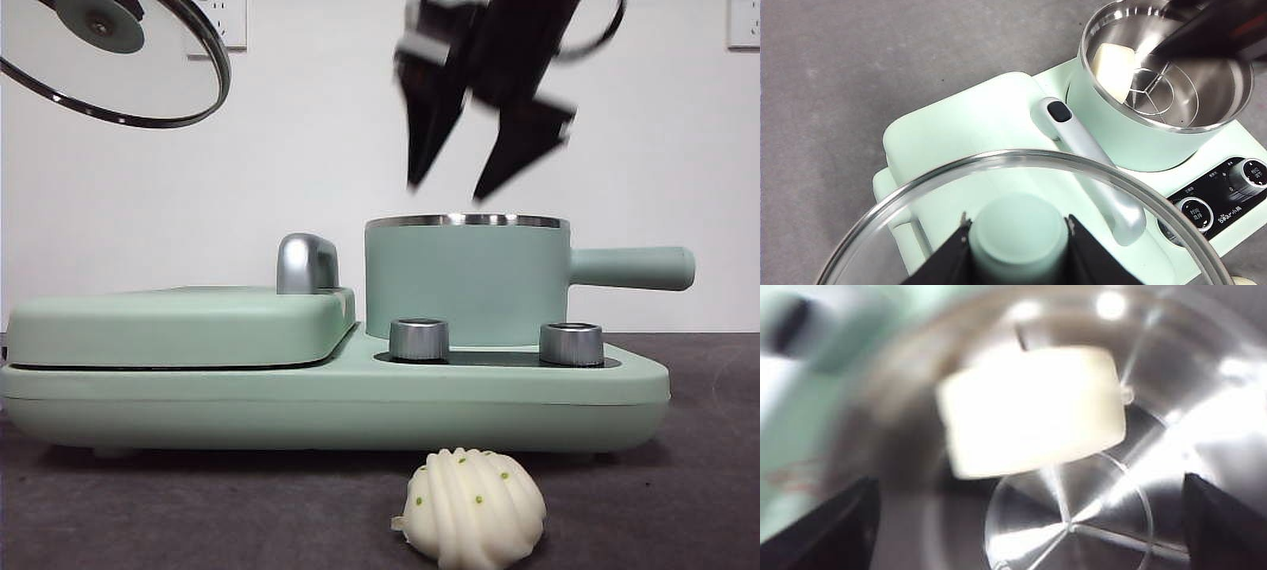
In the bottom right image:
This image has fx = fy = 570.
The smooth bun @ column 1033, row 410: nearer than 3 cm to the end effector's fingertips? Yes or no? no
